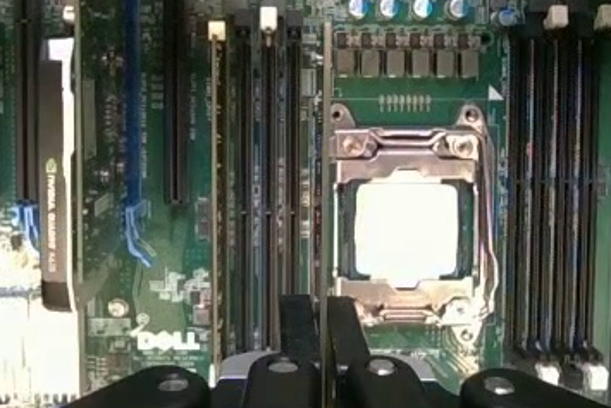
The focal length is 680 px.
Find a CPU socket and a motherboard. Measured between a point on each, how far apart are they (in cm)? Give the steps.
CPU socket: pixel (413, 248), depth ~ 28.1 cm
Motherboard: pixel (157, 111), depth ~ 28.6 cm
Difference across the image ~ 12.1 cm
Depth difference = 28.6 - 28.1 = 0.5 cm
Distance = sqrt(difference across the image**2 + depth difference**2) = sqrt(12.1**2 + 0.5**2) = 12.1 cm
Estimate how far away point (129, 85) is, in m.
0.29
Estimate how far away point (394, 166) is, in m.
0.28
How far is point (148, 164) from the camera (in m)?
0.29
